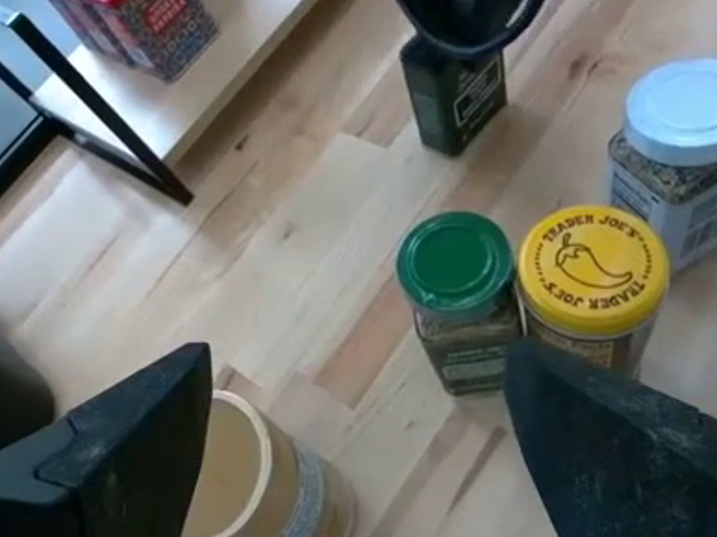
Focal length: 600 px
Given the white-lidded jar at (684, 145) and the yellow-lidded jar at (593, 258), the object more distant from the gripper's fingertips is the white-lidded jar.
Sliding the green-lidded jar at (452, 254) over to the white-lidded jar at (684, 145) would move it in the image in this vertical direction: up.
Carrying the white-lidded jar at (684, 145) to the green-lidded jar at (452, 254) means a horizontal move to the left in the frame.
